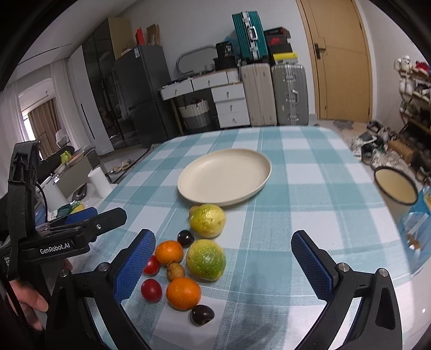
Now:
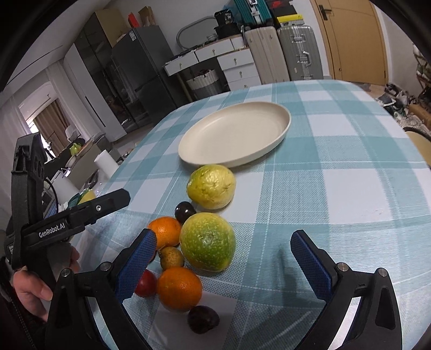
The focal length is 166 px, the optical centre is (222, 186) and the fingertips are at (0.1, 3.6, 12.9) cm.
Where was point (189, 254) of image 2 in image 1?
[195, 266]
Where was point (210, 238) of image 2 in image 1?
[211, 256]
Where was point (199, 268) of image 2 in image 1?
[199, 278]
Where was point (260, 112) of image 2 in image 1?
[247, 159]
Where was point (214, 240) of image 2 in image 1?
[213, 258]
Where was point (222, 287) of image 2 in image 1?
[215, 292]
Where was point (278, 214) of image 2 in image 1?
[255, 243]
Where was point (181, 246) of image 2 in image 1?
[187, 261]
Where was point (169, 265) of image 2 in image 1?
[176, 276]
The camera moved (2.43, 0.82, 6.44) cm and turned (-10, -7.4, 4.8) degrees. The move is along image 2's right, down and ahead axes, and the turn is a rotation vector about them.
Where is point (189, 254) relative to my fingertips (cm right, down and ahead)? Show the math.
Same point in image 1: (195, 266)
Lens distortion: small
Without the rotation = (195, 266) rotated by (10, 7.4, -4.8) degrees = (223, 233)
Shift in x = 223 - 189 = 34 px
Pixels from centre = 223 - 222 = 1 px
Depth = (focal length × move right - pixels from centre × move ahead) / shift = (166 × 2.43 - 1 × 6.44) / 34 = (403.38 - 6.44) / 34 = 396.94 / 34 = 11.7 cm
Right of the camera ≈ -2.6 cm
Down from the camera ≈ 5.1 cm
Offset = (right, down, depth) - fingertips = (-2.6, 5.1, 11.7) - (0.1, 3.6, 12.9) = (-2.7, 1.5, -1.2) cm
If I closed now, would that point be between the fingertips? maybe
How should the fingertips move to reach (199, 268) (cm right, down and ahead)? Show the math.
Same point in image 1: (199, 278)
Lens distortion: large, but it has little effect on this depth
Without the rotation = (199, 278) rotated by (10, 7.4, -4.8) degrees = (227, 243)
Shift in x = 227 - 199 = 28 px
Pixels from centre = 227 - 222 = 5 px
Depth = (focal length × move right - pixels from centre × move ahead) / shift = (166 × 2.43 - 5 × 6.44) / 28 = (403.38 - 32.2) / 28 = 371.18 / 28 = 13.3 cm
Right of the camera ≈ -2.1 cm
Down from the camera ≈ 7.3 cm
Offset = (right, down, depth) - fingertips = (-2.1, 7.3, 13.3) - (0.1, 3.6, 12.9) = (-2.2, 3.7, 0.4) cm
If I closed now, would that point be between the fingertips? no
